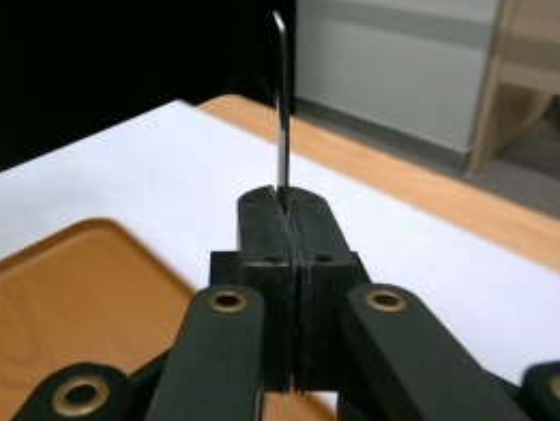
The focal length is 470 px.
A string stretched from the surface at (558, 185) to the surface at (455, 331) would measure 1.38 m.
In this image, the depth of the surface at (558, 185) is roughly 1.50 m.
Measured from the camera, the closer of the surface at (455, 331) and the surface at (116, 220) is the surface at (455, 331).
In the depth comparison of the surface at (331, 76) and the surface at (239, 65), the closer one is the surface at (239, 65).
The depth of the surface at (344, 18) is 1.60 m.
Relative to the camera, the surface at (146, 209) sits at a depth of 0.48 m.
Straight-line distance, the surface at (239, 65) to the surface at (116, 220): 1.06 m.
The actual distance between the surface at (146, 209) and the surface at (344, 18) is close to 1.35 m.
